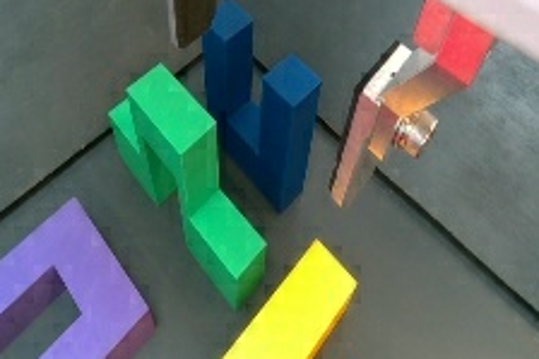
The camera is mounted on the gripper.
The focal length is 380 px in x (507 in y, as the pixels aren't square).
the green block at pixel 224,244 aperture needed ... 4.4 centimetres
